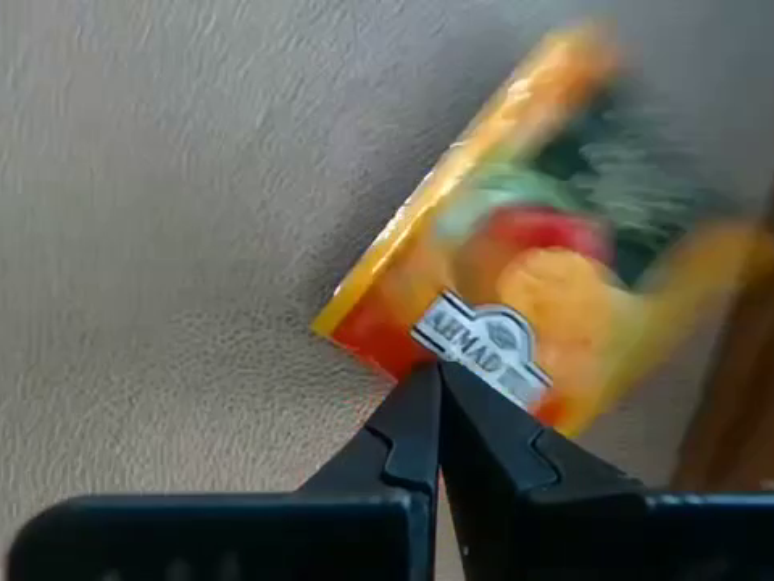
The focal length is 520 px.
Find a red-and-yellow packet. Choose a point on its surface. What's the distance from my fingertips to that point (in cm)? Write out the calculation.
Where the fingertips would meet: pixel (443, 380), depth ~ 10.9 cm
Red-and-yellow packet: pixel (540, 273), depth ~ 10.2 cm
Forward = object depth - fingertip depth = 10.2 - 10.9 = -0.7 cm
Right of the fingertips ~ 1.8 cm
Down from the fingertips ~ -2.2 cm
Distance = sqrt(forward**2 + right**2 + down**2) = sqrt((-0.7)**2 + 1.8**2 + (-2.2)**2) = 2.9 cm
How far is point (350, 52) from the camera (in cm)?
9.8
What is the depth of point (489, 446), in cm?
7.0
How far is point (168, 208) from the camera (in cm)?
9.4
